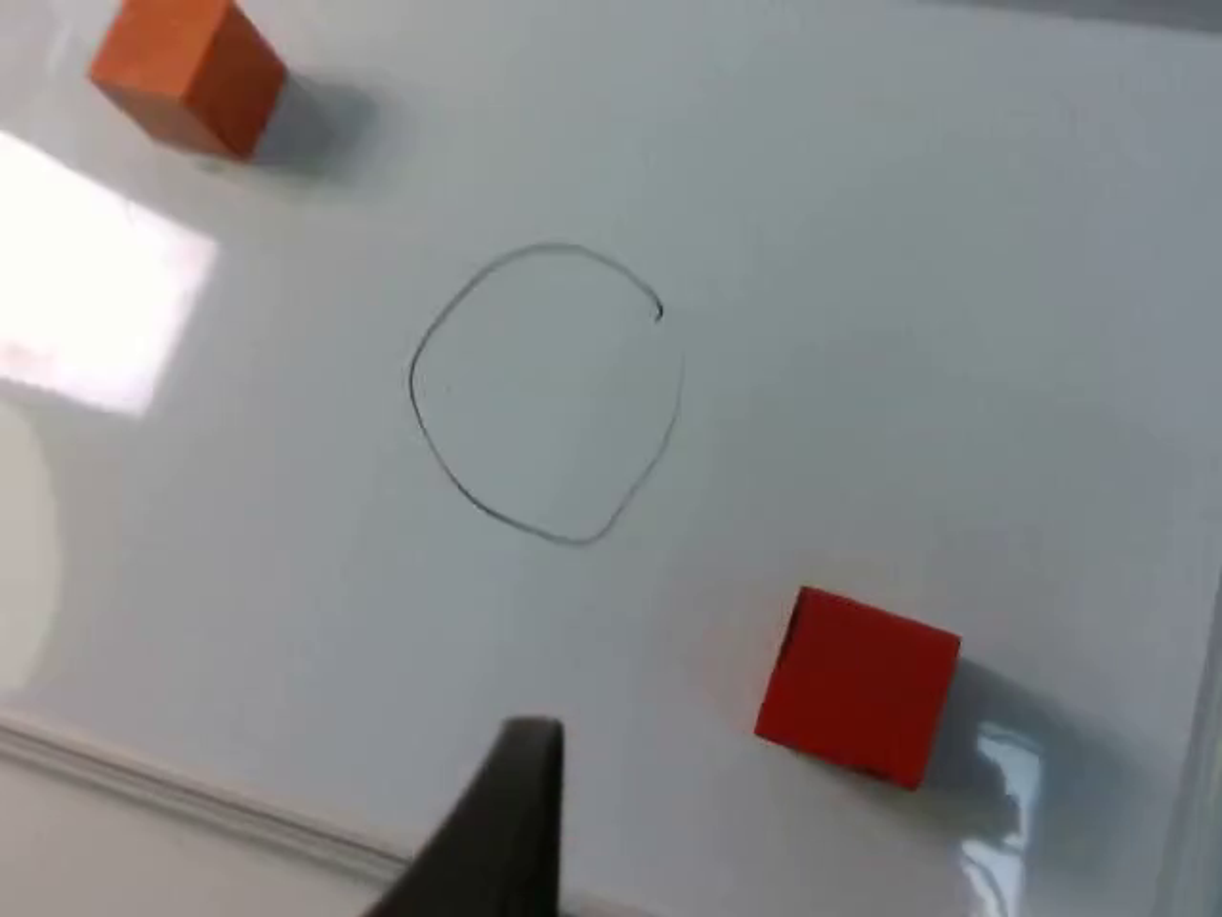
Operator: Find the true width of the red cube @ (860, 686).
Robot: 4.8 cm
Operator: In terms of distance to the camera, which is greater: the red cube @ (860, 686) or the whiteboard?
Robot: the whiteboard
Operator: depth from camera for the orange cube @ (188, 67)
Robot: 44.9 cm
